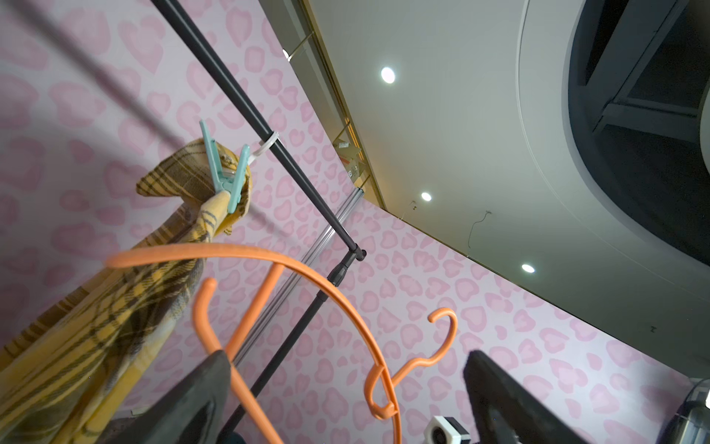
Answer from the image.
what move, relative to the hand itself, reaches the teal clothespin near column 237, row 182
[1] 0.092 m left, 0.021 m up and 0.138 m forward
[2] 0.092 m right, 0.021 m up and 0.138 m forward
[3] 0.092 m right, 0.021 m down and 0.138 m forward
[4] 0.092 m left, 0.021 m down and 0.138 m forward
[1]
